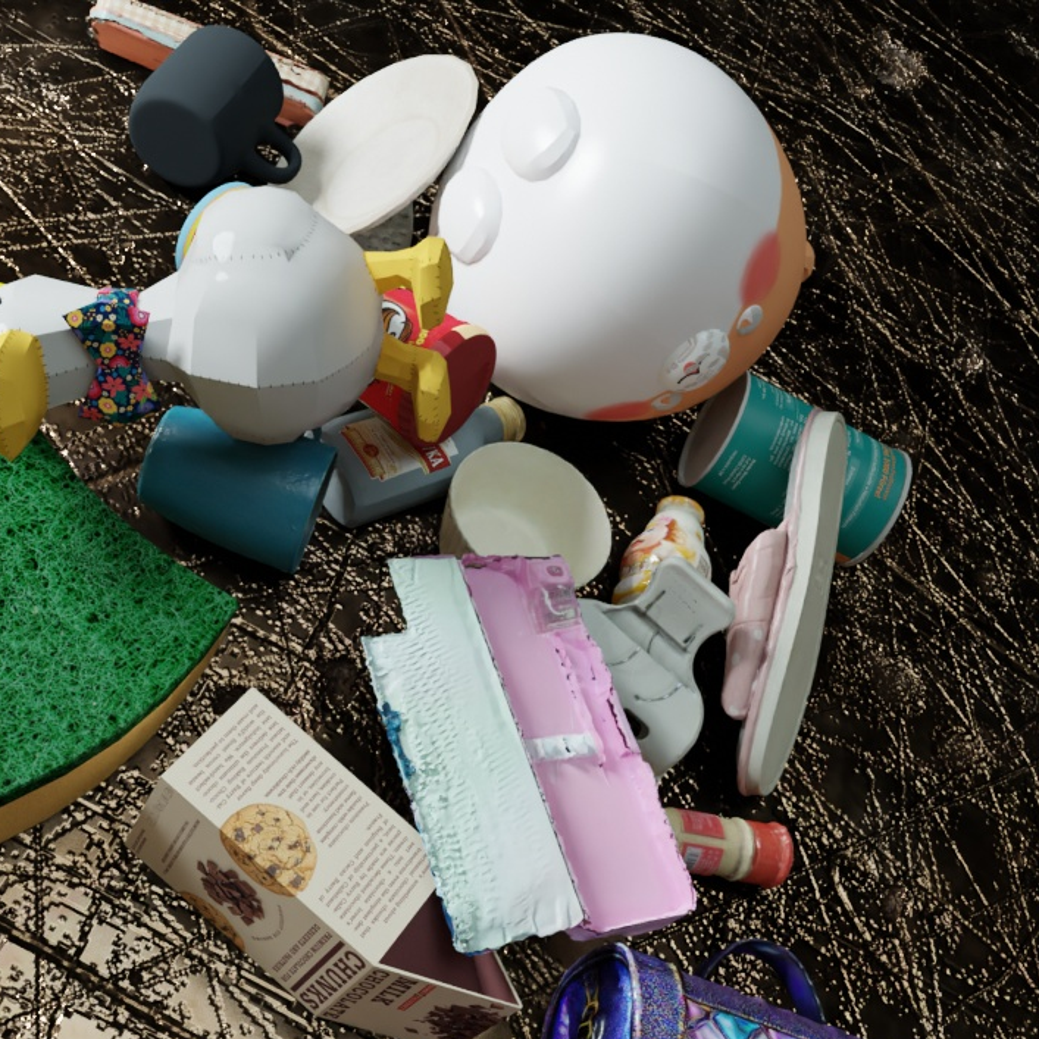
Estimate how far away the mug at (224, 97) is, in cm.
98.4
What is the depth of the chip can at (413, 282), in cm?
89.0
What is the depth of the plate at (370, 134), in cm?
98.7
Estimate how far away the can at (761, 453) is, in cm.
102.9
